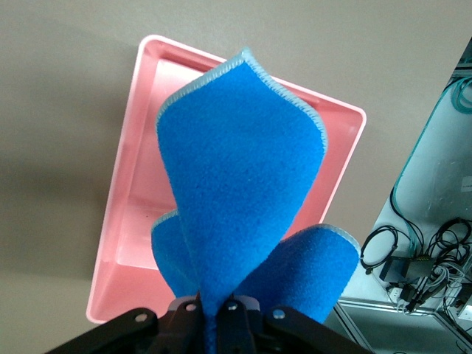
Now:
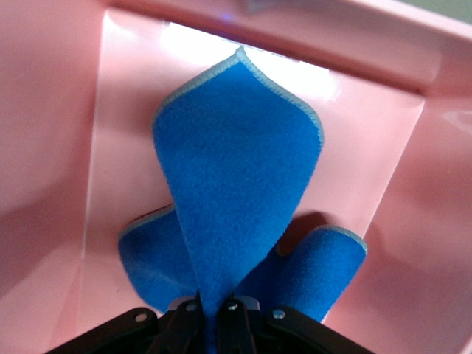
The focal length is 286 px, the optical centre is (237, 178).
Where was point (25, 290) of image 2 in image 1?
[119, 196]
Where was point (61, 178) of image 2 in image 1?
[135, 143]
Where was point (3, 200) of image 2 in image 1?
[128, 146]
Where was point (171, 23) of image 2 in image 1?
[192, 68]
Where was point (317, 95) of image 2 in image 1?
hidden
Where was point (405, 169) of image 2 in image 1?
hidden
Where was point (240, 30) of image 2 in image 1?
hidden
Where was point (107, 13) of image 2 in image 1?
[160, 61]
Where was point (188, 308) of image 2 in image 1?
on the gripper
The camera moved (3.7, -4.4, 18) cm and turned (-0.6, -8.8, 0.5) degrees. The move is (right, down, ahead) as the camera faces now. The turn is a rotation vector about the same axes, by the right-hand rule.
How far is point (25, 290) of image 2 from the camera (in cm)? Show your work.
Same point in image 1: (119, 196)
Lens distortion: small
With the camera's turn undone = (119, 196) rotated by (0.6, 8.8, -0.5) degrees = (168, 193)
Disparity in x = 168 − 25 = 143 px
Pixels from centre = 168 − 237 = -69 px
Depth = (focal length × move right − pixels from centre × move ahead) / disparity = (286 × 3.7 − (-69) × 18) / 143 = (1058.2 − (-1242)) / 143 = 2300.2 / 143 = 16.1 cm
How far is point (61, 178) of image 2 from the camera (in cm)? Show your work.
Same point in image 1: (135, 143)
Lens distortion: small
With the camera's turn undone = (135, 143) rotated by (0.6, 8.8, -0.5) degrees = (182, 142)
Disparity in x = 182 − 61 = 121 px
Pixels from centre = 182 − 237 = -55 px
Depth = (focal length × move right − pixels from centre × move ahead) / disparity = (286 × 3.7 − (-55) × 18) / 121 = (1058.2 − (-990)) / 121 = 2048.2 / 121 = 16.9 cm
